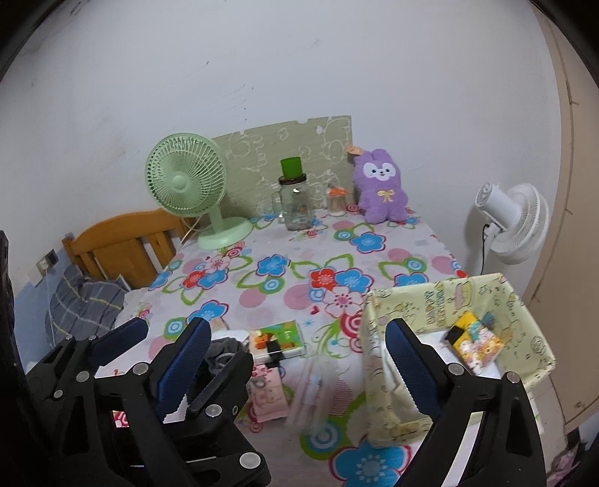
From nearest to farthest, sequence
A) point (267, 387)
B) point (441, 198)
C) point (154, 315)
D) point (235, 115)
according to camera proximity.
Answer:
point (267, 387)
point (154, 315)
point (235, 115)
point (441, 198)

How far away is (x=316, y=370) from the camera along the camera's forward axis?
10.26 inches

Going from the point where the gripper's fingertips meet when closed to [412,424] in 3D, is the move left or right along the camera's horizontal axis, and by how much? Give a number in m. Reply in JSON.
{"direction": "right", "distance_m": 0.080}

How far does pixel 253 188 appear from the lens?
2.300ft

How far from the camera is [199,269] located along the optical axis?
528 millimetres

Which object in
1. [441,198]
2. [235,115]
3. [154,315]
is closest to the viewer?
[154,315]

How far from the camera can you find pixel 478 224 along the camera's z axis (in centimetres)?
70.4

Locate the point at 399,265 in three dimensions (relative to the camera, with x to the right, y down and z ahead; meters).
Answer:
(0.199, 0.017, 0.422)

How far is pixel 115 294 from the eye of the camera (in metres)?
0.78

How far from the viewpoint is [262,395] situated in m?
0.24

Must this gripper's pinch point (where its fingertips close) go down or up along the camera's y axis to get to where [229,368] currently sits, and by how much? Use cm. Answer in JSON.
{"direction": "down", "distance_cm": 1.8}

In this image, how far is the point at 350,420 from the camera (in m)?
0.21

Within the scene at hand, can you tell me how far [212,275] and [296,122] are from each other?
18.84 inches

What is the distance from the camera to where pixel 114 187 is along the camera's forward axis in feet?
2.24

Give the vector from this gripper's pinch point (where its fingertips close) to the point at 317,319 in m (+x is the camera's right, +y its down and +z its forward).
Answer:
(0.030, 0.060, 0.220)

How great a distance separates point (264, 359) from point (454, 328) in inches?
9.86

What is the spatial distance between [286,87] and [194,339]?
67.4 cm

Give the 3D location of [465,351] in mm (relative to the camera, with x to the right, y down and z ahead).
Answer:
(204, 115, 209)

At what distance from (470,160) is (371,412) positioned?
2.711 feet

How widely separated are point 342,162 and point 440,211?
394mm

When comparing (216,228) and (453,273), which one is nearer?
(453,273)

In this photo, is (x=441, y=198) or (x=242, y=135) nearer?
(x=242, y=135)

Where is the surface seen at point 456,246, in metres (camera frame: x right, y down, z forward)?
(0.636, -0.041, 0.766)

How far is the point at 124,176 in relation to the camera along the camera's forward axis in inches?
26.04

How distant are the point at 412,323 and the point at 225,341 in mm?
239

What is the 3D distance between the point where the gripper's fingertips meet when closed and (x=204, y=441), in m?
0.08
